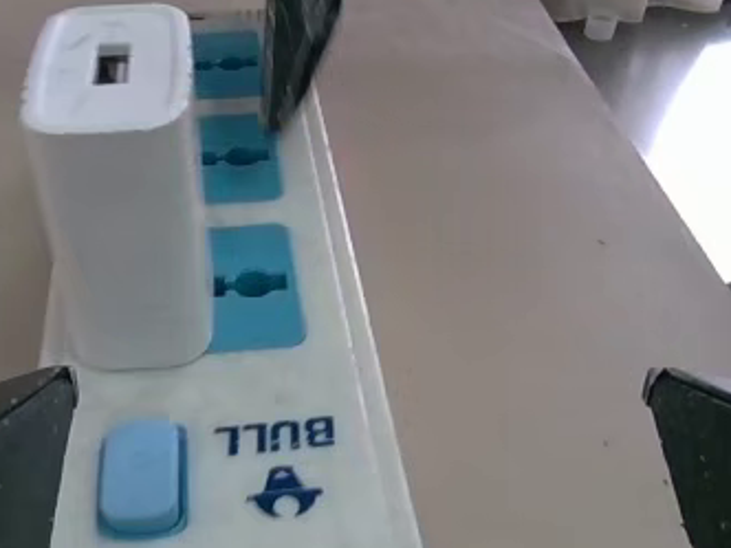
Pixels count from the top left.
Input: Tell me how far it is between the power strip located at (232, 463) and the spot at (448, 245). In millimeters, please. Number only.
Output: 114
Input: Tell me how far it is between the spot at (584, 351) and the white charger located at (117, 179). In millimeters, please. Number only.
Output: 125
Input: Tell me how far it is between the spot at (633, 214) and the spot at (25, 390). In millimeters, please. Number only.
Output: 192
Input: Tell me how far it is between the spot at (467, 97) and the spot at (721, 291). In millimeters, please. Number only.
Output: 104
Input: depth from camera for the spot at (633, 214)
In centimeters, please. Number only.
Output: 24.5
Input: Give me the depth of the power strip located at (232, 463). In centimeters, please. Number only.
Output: 13.0
